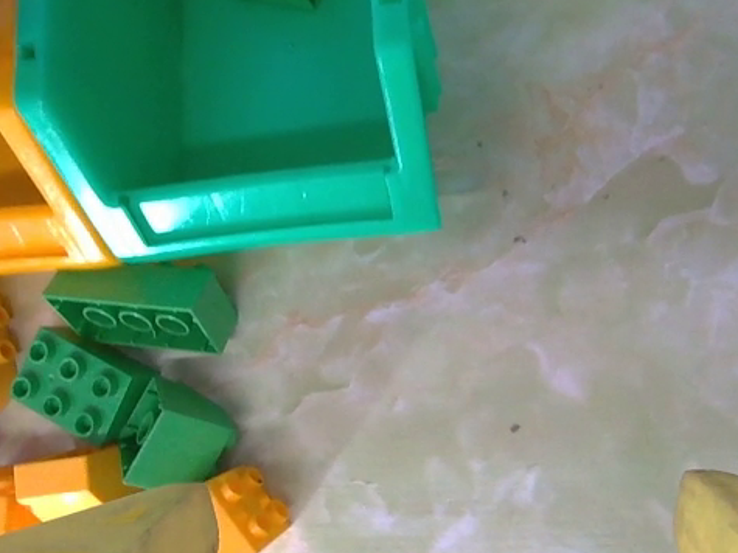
> The yellow-orange lego @ [250, 518]: left or right of the hand?
[A] left
[B] right
[A]
> Determine the axial distance between the fingertips and the yellow-orange lego @ [250, 518].
[A] 0.092 meters
[B] 0.128 meters
[A]
> How far from the camera would you say the green brick @ [177, 432] is?
[A] 0.765 meters
[B] 0.338 meters
[C] 0.224 meters
[D] 0.508 meters
[C]
> Would a 0.05 meters advance of the TCP along its approach vector fall short of the green lego @ [154, 306]?
[A] No
[B] Yes
[B]
